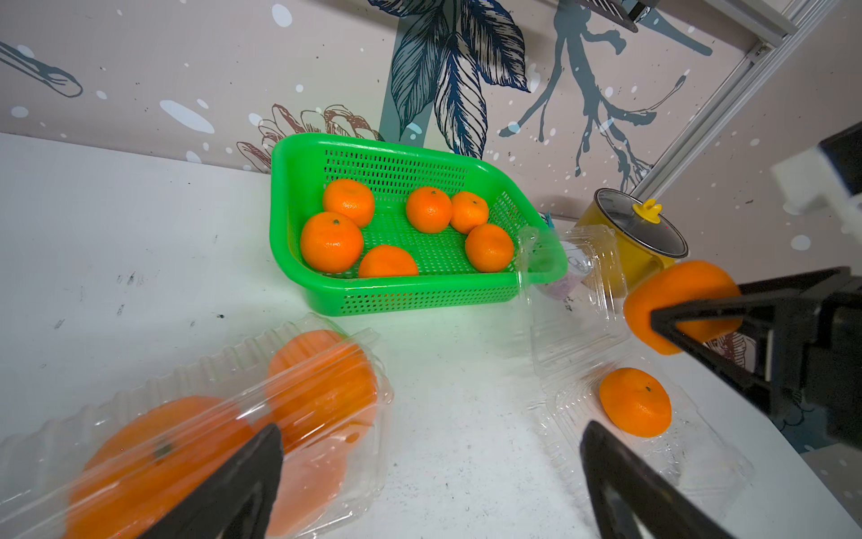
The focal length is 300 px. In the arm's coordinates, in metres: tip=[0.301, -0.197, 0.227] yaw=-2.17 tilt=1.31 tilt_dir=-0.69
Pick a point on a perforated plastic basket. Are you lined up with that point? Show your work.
Perforated plastic basket: pixel (289, 210)
Spot straight below the gripper: below the picture
Error right in the picture ≈ -0.115 m
Error up in the picture ≈ 0.240 m
Picture right, in the arm's axes = (cos(yaw), sin(yaw)) = (cos(-2.17), sin(-2.17)) = (-0.564, -0.826)
Picture up, in the arm's axes = (-sin(yaw), cos(yaw)) = (0.826, -0.564)
Move = error right × picture right + error up × picture up = -0.115 × (-0.564, -0.826) + 0.240 × (0.826, -0.564) = (0.263, -0.040) m
Target = tip + move = (0.301, -0.197) + (0.263, -0.040) = (0.564, -0.237) m
Distance to move = √(0.263² + (-0.040)²) = 0.266 m
Lined up (within 0.02 m)? 0.266 ≥ 0.02, so no
